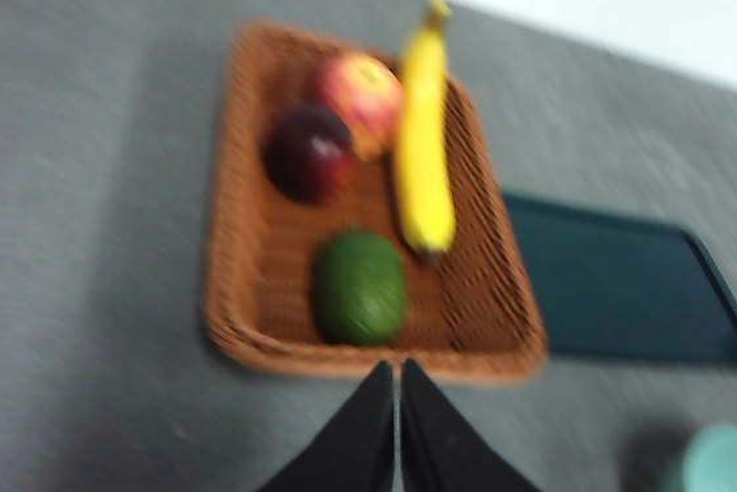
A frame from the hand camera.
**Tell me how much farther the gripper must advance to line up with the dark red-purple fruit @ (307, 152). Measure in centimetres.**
It's 27.2 cm.

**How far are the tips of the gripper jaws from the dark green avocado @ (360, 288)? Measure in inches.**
Something like 8.2 in.

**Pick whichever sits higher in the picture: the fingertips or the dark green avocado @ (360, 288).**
The dark green avocado @ (360, 288) is higher in the picture.

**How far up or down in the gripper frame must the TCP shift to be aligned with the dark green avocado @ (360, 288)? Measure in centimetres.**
Shift 7.2 cm down.

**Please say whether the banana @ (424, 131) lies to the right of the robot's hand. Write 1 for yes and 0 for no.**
1

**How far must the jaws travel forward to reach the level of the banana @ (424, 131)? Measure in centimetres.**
34.4 cm ahead.

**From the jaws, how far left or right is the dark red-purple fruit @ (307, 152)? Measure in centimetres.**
Just about 5.9 cm to the left.

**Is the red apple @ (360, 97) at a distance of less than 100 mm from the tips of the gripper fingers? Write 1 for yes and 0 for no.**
0

